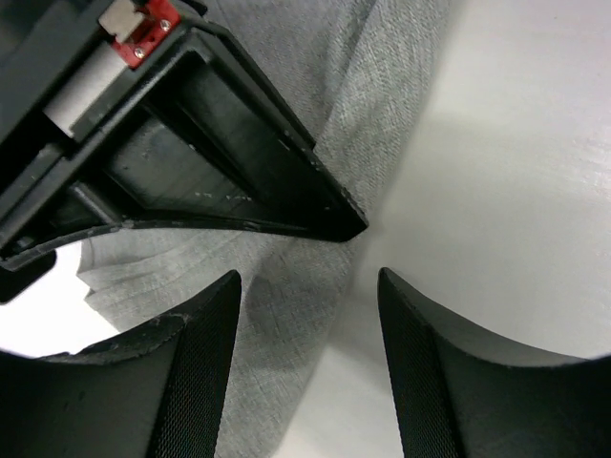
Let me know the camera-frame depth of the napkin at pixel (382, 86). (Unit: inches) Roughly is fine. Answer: Approx. 5 in
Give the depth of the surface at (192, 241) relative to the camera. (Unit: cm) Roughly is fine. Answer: Approx. 22 cm
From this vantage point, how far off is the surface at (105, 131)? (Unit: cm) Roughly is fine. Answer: Approx. 10 cm
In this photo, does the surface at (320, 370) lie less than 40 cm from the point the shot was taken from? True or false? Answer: True
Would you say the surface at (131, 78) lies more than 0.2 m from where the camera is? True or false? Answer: False
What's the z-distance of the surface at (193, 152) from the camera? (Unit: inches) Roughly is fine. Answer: Approx. 4 in
